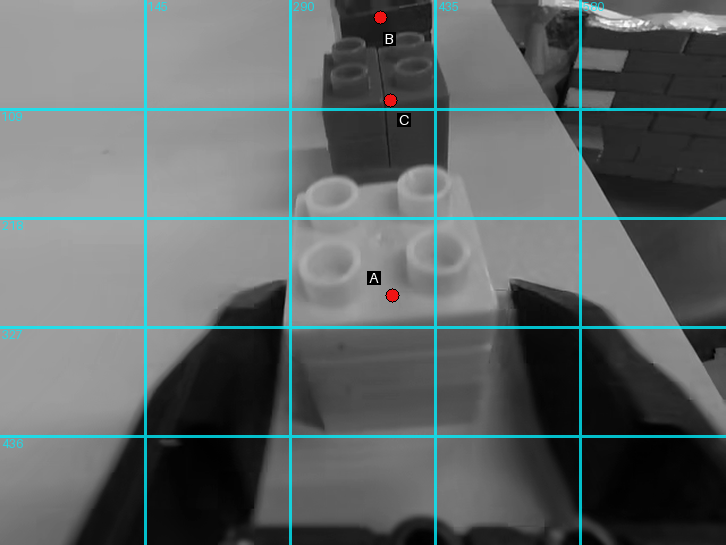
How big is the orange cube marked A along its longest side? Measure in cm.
roughly 4.8 centimetres
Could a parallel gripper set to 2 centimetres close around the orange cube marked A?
no
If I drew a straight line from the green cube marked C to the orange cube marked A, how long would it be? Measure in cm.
roughly 5.8 centimetres
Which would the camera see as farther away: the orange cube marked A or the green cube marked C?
the green cube
